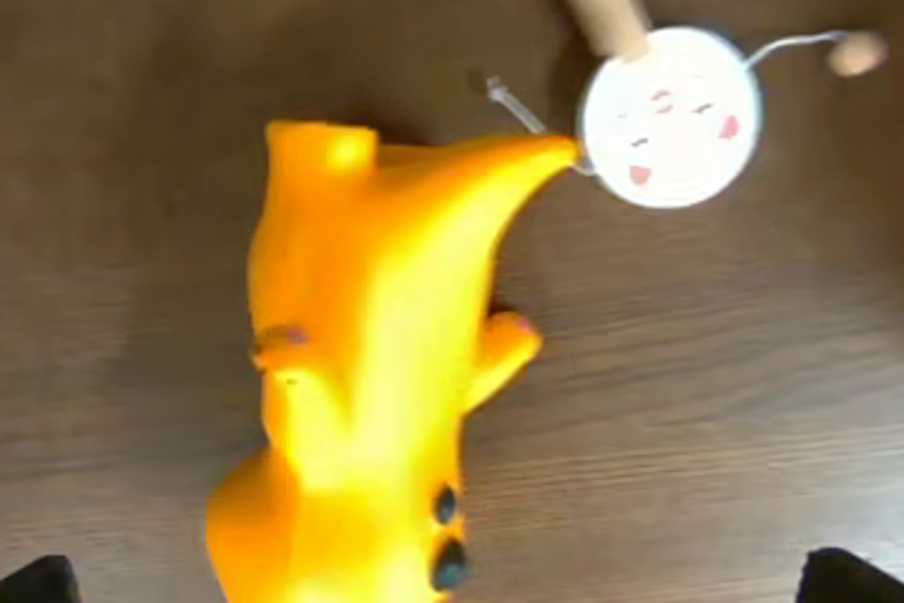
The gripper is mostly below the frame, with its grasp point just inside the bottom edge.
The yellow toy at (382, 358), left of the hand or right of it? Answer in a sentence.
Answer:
I'd say left.
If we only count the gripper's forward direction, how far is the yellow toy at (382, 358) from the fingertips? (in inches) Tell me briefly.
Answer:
Roughly 3.4 inches.
